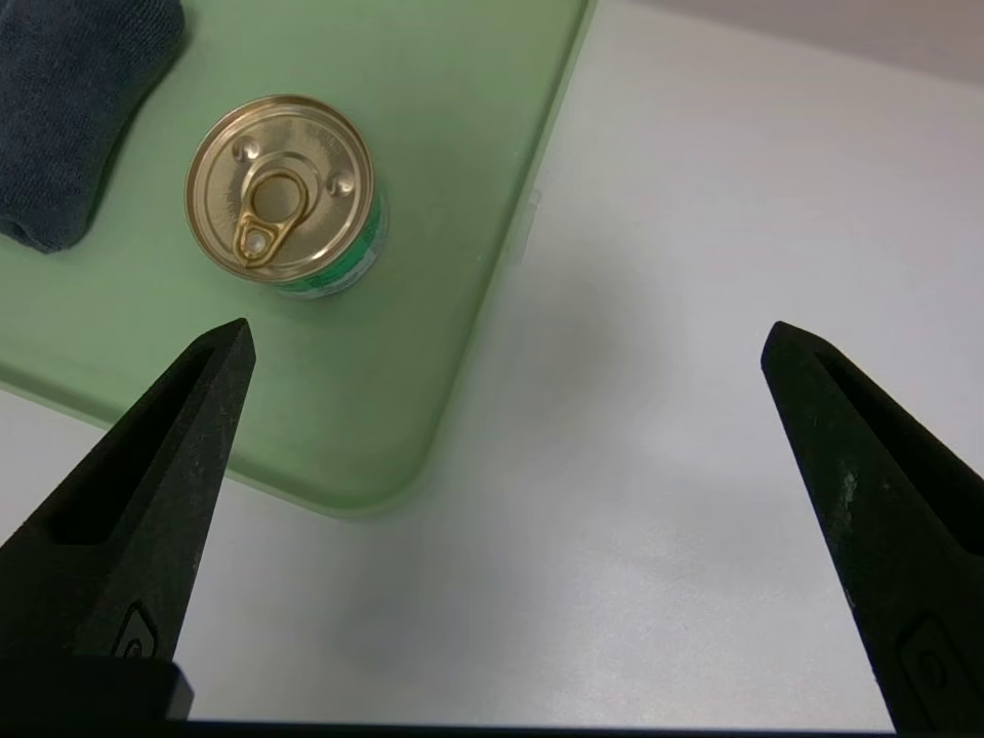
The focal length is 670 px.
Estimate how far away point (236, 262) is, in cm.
22.2
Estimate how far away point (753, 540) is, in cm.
23.1
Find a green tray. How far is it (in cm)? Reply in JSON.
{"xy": [67, 324], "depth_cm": 26.5}
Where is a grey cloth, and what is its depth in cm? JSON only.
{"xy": [57, 63], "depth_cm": 22.8}
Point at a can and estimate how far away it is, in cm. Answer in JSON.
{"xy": [285, 203], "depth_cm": 22.5}
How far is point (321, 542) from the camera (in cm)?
24.6
